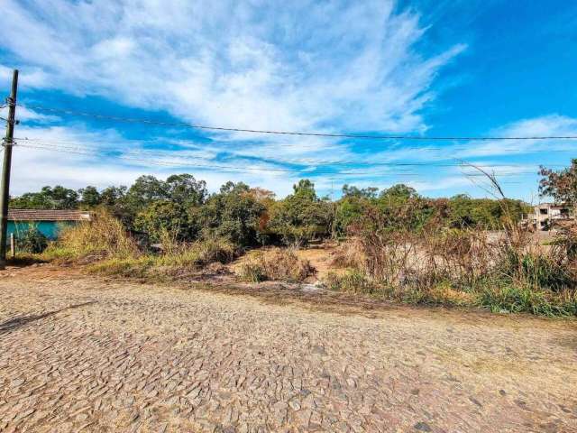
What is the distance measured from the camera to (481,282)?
662 centimetres

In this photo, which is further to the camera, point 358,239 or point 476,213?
point 476,213

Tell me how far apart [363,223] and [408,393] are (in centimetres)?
599

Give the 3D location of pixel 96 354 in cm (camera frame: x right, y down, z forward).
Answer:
(-204, 147, 342)

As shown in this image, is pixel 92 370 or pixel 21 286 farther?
pixel 21 286

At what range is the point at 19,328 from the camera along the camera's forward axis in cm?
412

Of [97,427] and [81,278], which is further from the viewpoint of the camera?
[81,278]

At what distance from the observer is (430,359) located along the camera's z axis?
3527 mm

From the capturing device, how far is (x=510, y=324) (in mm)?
5062

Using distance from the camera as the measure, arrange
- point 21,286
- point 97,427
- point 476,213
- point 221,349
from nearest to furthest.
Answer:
point 97,427
point 221,349
point 21,286
point 476,213

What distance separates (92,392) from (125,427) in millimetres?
628

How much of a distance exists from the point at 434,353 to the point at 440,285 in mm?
3703

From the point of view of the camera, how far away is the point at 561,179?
6.08m

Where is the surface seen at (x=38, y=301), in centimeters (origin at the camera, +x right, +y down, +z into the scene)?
(-433, 148, 555)

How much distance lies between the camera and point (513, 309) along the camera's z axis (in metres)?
5.80

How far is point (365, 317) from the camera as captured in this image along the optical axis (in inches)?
212

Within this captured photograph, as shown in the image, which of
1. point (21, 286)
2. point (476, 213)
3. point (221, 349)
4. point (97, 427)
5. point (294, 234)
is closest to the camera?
point (97, 427)

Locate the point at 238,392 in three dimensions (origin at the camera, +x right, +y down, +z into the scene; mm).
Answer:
(-434, 1529, 2777)

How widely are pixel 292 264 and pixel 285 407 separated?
6823 mm

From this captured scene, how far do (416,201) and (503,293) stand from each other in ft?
10.6

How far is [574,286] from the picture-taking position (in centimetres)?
600

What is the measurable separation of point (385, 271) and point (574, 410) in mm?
4948

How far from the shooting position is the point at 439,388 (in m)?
2.92
